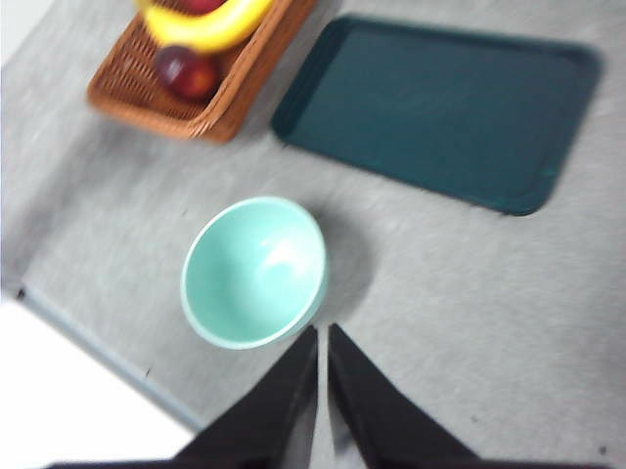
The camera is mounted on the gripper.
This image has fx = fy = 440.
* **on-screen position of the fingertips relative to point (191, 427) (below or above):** above
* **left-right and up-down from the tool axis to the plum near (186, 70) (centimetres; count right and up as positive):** (-13.4, +6.4)
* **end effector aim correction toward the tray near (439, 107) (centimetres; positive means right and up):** (+10.5, +3.4)
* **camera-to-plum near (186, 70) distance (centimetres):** 44.0
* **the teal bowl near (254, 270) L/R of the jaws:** left
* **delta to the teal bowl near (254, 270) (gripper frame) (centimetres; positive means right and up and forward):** (-5.8, -9.8, +24.5)
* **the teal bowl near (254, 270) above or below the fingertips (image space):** above
